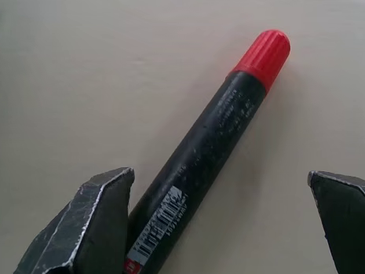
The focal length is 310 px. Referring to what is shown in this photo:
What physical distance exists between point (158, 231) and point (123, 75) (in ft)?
0.236

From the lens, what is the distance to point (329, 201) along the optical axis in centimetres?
8.6

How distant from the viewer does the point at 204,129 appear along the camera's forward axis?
4.76 inches

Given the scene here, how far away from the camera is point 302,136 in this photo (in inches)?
5.40

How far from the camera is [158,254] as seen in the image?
4.04 inches

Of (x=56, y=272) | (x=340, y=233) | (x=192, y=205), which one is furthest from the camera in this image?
(x=192, y=205)

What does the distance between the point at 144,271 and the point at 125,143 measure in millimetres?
51

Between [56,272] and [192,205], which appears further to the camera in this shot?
[192,205]

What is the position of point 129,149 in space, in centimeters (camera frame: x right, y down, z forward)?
(-2.2, 0.5, 12.8)

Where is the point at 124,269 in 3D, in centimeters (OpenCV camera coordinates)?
(-1.8, 4.2, 9.7)

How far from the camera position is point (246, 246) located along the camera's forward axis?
116 mm

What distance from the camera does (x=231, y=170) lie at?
13.0 centimetres

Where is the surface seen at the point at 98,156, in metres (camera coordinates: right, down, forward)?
(-0.033, 0.008, 0.126)

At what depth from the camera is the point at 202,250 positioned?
0.384 ft

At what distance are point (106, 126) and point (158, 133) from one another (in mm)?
22

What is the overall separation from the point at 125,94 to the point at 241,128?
0.052 m

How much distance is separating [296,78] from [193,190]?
0.082m

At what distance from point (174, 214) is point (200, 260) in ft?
0.077

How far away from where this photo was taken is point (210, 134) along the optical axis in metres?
0.120

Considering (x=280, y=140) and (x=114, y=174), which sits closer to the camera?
(x=114, y=174)

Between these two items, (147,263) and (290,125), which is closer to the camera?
(147,263)

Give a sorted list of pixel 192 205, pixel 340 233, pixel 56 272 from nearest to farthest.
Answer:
pixel 56 272 < pixel 340 233 < pixel 192 205

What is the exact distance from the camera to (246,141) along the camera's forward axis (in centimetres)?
13.6
